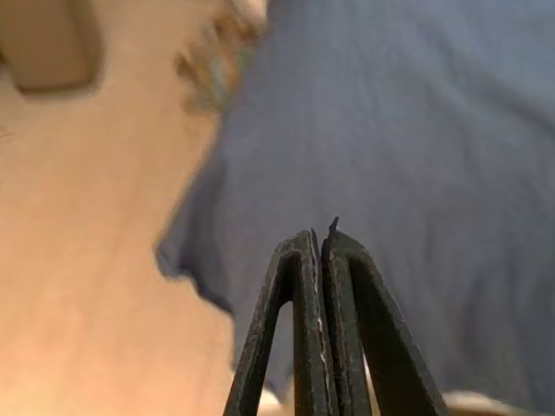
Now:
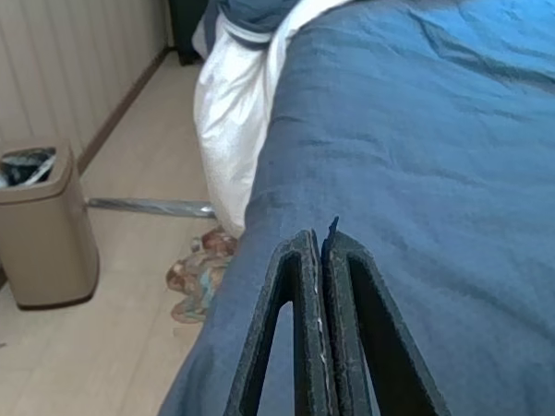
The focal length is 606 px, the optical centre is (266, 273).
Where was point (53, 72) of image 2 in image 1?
out of view
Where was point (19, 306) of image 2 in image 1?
[20, 91]
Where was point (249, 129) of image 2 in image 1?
out of view
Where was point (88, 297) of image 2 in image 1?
[92, 83]
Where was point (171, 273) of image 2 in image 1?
[181, 62]
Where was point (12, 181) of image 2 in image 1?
out of view
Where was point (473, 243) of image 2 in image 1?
[531, 52]
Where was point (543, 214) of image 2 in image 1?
out of view
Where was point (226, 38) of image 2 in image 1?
out of view
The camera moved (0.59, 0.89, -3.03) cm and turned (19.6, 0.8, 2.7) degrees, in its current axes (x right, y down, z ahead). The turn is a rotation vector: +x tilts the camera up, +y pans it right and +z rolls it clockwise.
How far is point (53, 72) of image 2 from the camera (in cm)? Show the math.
In image 1: out of view, so can't triangulate
Depth by eye ≈ 131.2 cm
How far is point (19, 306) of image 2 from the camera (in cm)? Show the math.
In image 1: (20, 91)
Lens distortion: small
Without the rotation = (20, 91) rotated by (-19.6, -0.8, -2.7) degrees = (16, 315)
Shift in y = 315 - 306 = 9 px, too small to triangulate
Depth by eye ≈ 108.7 cm
